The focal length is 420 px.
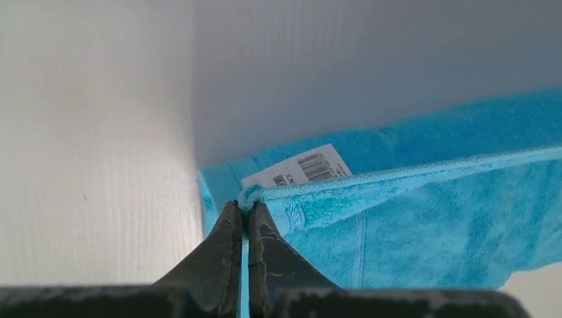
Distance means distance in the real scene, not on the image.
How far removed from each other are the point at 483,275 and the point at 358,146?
17.9 centimetres

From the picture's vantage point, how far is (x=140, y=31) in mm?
190

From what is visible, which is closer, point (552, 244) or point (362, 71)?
point (362, 71)

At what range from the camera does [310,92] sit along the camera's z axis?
0.230m

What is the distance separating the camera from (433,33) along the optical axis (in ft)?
0.783

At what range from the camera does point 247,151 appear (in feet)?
0.762

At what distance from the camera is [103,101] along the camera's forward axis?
0.197 m

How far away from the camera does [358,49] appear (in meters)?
0.228

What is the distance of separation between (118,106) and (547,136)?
263 millimetres

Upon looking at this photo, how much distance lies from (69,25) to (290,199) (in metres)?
0.126

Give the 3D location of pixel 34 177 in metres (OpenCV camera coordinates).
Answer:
(-0.126, 0.010, 0.201)

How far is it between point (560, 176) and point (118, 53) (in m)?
0.313

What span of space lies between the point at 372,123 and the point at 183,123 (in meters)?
0.111

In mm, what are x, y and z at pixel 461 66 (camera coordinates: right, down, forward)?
(106, -55, 254)

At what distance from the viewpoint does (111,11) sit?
0.183m

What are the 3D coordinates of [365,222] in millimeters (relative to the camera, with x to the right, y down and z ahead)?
(56, 42, 283)

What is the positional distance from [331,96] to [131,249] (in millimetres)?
144

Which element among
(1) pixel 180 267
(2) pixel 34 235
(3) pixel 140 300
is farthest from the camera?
(2) pixel 34 235

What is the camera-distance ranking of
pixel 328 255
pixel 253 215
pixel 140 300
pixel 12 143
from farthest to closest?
pixel 328 255
pixel 12 143
pixel 253 215
pixel 140 300

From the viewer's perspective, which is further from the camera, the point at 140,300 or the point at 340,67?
the point at 340,67

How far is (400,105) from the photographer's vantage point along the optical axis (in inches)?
9.90

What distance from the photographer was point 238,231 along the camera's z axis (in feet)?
0.368

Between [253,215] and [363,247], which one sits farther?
[363,247]
